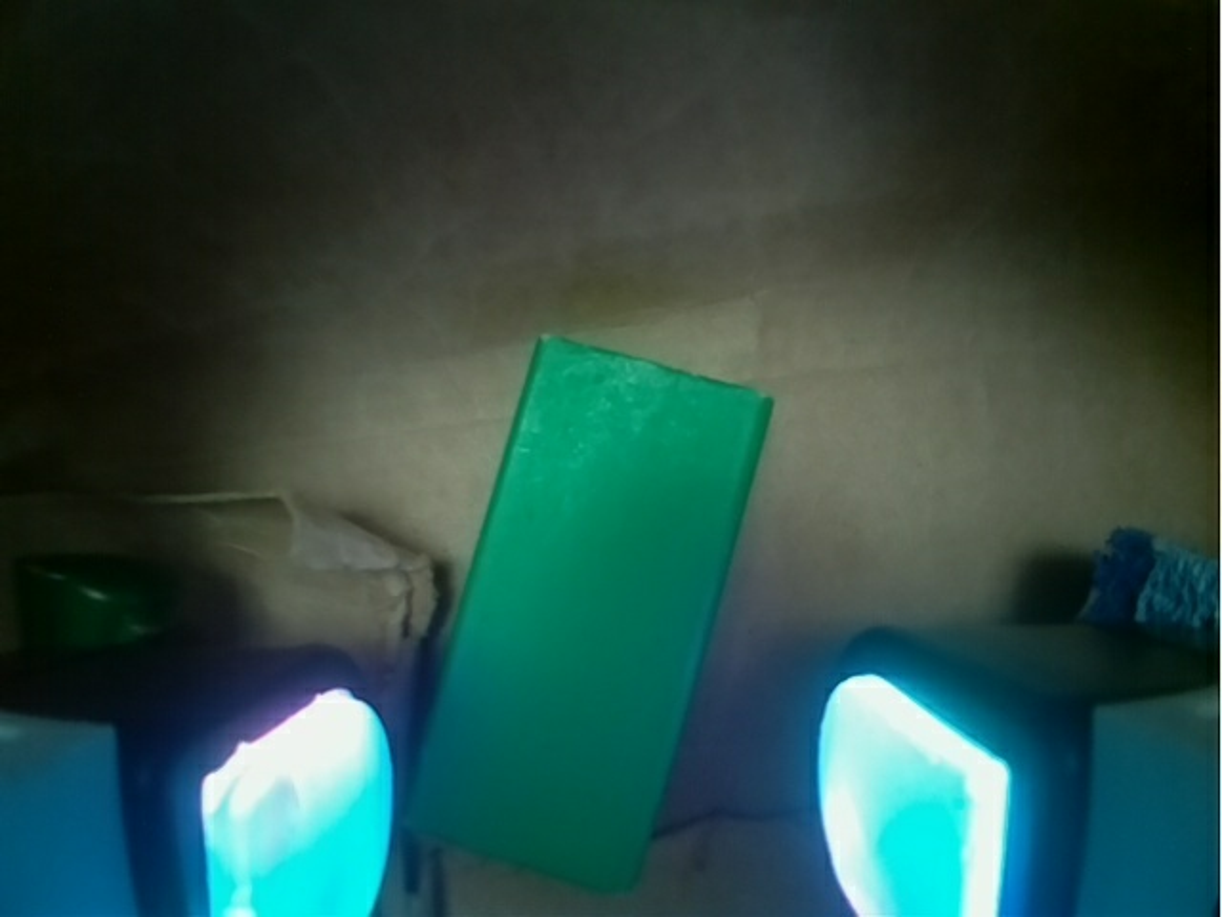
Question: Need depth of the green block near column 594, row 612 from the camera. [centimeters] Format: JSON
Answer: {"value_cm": 7.0}

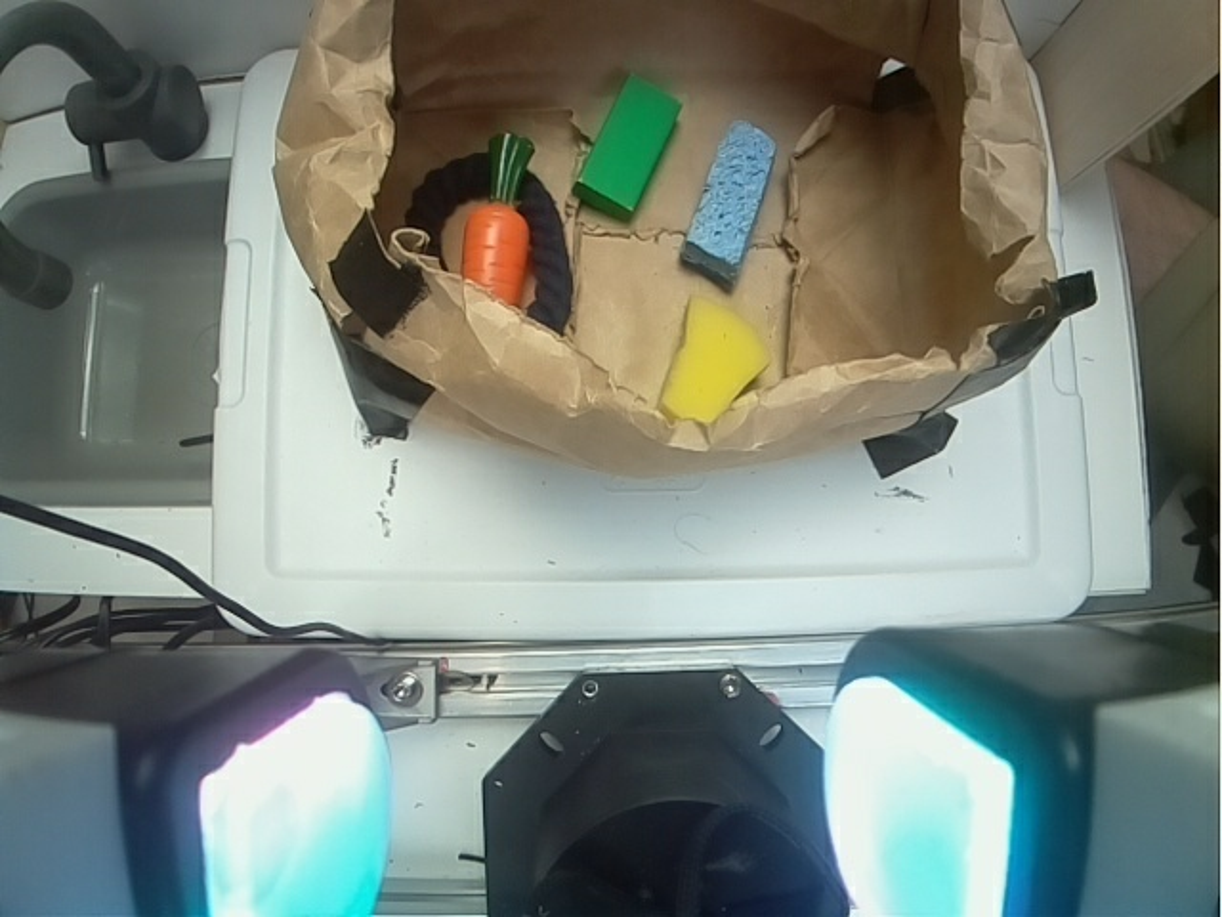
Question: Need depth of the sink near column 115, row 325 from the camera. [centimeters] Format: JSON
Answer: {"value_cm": 37.2}

